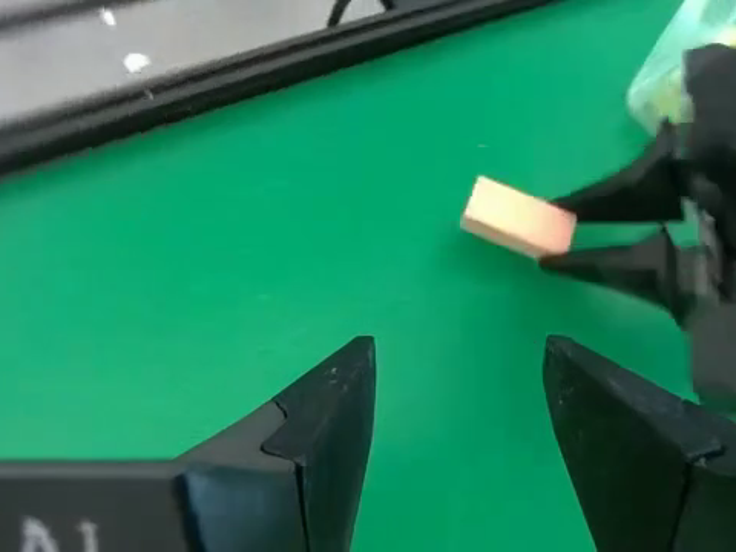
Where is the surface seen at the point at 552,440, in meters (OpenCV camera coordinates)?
(0.100, 0.089, 0.258)

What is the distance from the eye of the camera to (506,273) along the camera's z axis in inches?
11.60

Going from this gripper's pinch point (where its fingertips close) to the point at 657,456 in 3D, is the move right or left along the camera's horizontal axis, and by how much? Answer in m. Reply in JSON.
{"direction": "right", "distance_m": 0.018}

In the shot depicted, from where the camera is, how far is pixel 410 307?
28.1 centimetres

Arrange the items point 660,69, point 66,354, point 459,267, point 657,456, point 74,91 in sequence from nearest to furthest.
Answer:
point 657,456 → point 66,354 → point 459,267 → point 660,69 → point 74,91

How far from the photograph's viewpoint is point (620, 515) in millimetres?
72

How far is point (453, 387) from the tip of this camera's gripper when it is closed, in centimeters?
16.4

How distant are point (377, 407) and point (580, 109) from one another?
0.853 ft

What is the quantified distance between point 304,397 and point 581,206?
246 mm

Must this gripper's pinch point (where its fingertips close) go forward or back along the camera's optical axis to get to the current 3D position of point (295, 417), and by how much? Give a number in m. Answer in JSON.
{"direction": "back", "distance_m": 0.038}

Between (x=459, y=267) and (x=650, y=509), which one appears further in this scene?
(x=459, y=267)

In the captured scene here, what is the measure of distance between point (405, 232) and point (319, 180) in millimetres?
61

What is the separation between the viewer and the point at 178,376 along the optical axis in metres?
0.255

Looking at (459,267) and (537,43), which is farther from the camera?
(537,43)

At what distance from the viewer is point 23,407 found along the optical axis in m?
0.244

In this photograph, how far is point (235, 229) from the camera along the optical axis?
28.9 cm

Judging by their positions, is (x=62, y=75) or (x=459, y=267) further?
(x=62, y=75)

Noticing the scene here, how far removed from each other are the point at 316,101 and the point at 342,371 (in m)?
0.276

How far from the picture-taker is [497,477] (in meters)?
0.249

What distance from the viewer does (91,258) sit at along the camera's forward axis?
274 millimetres

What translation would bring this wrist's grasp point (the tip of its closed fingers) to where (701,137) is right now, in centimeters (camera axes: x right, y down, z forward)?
(10.1, -7.1, 6.1)

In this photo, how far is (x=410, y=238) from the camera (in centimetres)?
29.7

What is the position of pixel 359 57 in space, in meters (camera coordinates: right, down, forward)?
(-0.005, -0.149, 0.341)

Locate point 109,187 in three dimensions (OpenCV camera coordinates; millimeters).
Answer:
(-143, -49, 291)

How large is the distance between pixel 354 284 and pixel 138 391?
120 millimetres

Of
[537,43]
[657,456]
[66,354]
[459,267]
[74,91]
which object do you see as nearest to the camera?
[657,456]
